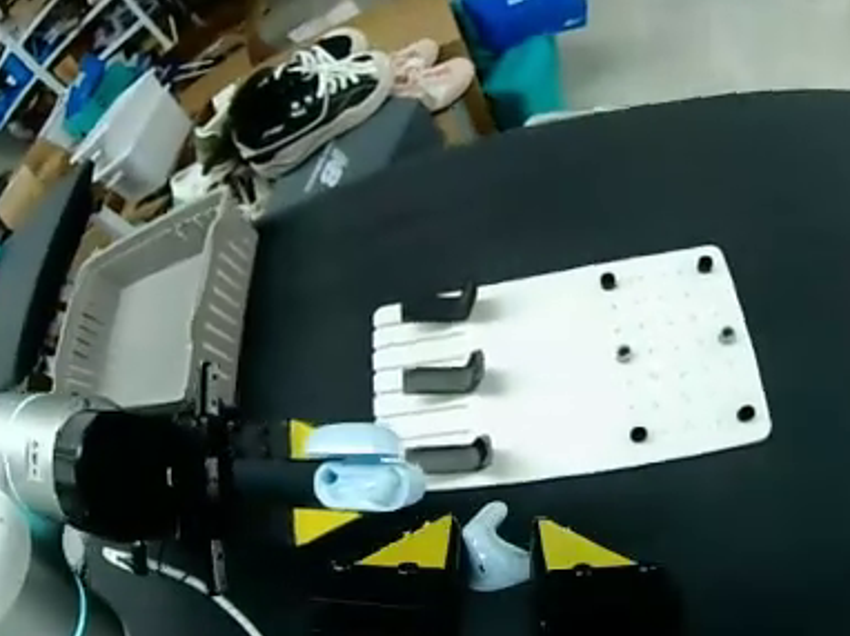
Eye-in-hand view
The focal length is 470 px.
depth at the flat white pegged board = 33.4 centimetres
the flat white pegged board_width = 15.7 centimetres
